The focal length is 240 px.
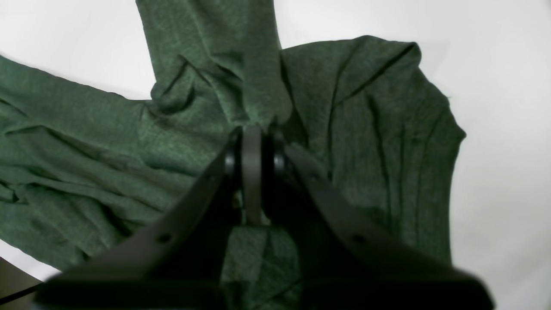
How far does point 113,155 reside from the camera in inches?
8.25

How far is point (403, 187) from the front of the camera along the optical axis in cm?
14.4

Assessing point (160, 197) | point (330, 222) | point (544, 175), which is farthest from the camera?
point (160, 197)

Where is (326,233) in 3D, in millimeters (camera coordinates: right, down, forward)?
(14, 21, 65)

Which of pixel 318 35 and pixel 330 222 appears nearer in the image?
pixel 330 222

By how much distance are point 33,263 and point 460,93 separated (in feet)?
1.48

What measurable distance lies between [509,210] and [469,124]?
58 millimetres

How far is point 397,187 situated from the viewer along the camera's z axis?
5.75 inches

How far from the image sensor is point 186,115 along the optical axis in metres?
0.18

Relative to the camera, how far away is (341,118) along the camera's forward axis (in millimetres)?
152

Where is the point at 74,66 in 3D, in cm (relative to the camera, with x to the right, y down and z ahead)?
(-19.9, -8.9, 23.3)

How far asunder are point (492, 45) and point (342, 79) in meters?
0.09

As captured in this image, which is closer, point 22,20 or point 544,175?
point 544,175

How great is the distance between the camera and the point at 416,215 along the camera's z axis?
14.2 centimetres

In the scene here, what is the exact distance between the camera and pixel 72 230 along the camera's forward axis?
0.661 feet

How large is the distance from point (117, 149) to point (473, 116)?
270mm

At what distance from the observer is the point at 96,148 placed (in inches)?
8.43

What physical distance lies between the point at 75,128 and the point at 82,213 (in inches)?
3.05

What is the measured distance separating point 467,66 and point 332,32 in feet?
0.29

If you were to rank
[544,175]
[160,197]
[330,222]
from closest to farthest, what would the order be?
[330,222] → [544,175] → [160,197]

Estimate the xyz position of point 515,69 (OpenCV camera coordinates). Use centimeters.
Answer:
(14.7, -5.3, 14.1)

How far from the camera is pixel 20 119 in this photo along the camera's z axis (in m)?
0.23
